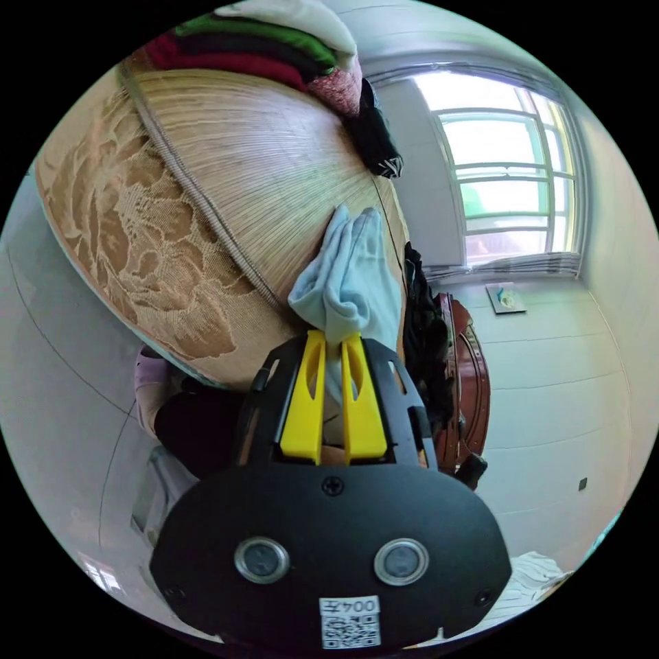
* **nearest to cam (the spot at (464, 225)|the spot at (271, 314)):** The spot at (271, 314).
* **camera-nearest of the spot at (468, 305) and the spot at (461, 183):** The spot at (461, 183).
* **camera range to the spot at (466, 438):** 209 cm.
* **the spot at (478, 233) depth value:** 298 cm.
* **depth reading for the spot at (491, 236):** 292 cm.
